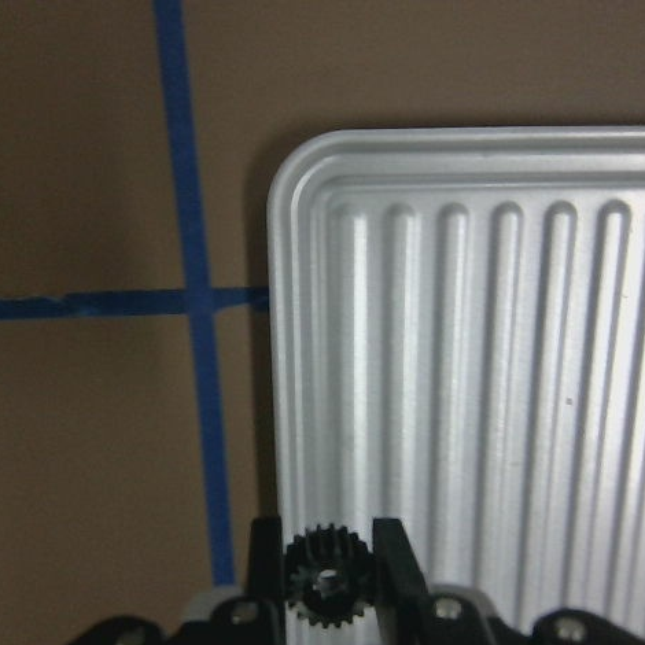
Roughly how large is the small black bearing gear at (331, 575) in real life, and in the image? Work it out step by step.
True size ≈ 1.7 cm
Opposite edges: (288, 575), (372, 575)
Size in the image = 372 - 288 = 84 px
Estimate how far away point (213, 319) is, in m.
0.26
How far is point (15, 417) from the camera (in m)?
0.27
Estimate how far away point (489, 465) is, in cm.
27.7
